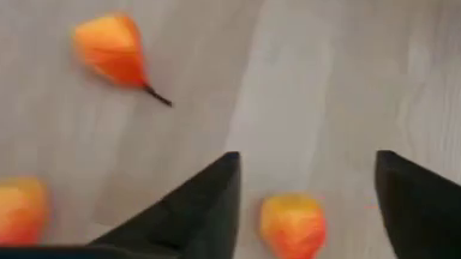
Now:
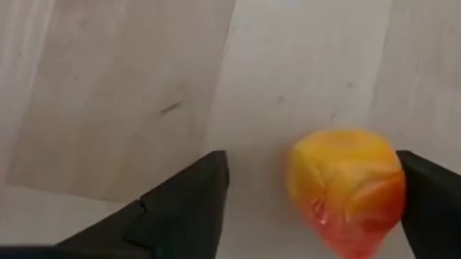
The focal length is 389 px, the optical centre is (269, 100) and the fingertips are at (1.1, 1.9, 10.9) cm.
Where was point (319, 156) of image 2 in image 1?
[281, 206]
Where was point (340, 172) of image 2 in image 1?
[291, 216]
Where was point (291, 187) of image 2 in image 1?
[265, 224]
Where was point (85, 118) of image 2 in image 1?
[142, 182]
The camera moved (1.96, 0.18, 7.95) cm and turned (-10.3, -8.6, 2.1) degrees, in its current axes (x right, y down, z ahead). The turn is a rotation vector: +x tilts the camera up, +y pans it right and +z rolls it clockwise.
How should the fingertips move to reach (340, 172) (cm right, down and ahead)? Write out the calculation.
Same point in image 1: (291, 216)
Lens distortion: small
With the camera's turn undone = (291, 216) rotated by (10.3, 8.6, -2.1) degrees = (352, 143)
Shift in y = 143 - 172 = -29 px
Pixels from centre = 143 - 100 = 43 px
Depth = (focal length × move down - pixels from centre × move ahead) / shift = (389 × 0.18 - 43 × 7.95) / (-29) = (70.02 - 341.85) / (-29) = -271.83 / (-29) = 9.4 cm
Right of the camera = (x - centre x) × depth / focal length = (340 - 269) × 9.4 / 389 = 1.7 cm
Down from the camera = (y - centre y) × depth / focal length = (172 - 100) × 9.4 / 389 = 1.7 cm
From the fingertips = (right, down, depth) - fingertips = (1.7, 1.7, 9.4) - (1.1, 1.9, 10.9) = (0.6, -0.2, -1.5) cm
Would the fingertips close on that exact spot? yes
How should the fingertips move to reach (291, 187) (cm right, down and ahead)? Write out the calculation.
Same point in image 1: (265, 224)
Lens distortion: small
With the camera's turn undone = (265, 224) rotated by (10.3, 8.6, -2.1) degrees = (326, 150)
Shift in y = 150 - 187 = -37 px
Pixels from centre = 150 - 100 = 50 px
Depth = (focal length × move down - pixels from centre × move ahead) / shift = (389 × 0.18 - 50 × 7.95) / (-37) = (70.02 - 397.5) / (-37) = -327.48 / (-37) = 8.9 cm
Right of the camera = (x - centre x) × depth / focal length = (291 - 269) × 8.9 / 389 = 0.5 cm
Down from the camera = (y - centre y) × depth / focal length = (187 - 100) × 8.9 / 389 = 2.0 cm
From the fingertips = (right, down, depth) - fingertips = (0.5, 2.0, 8.9) - (1.1, 1.9, 10.9) = (-0.6, 0.1, -2.0) cm
Would the fingertips close on that exact spot? yes
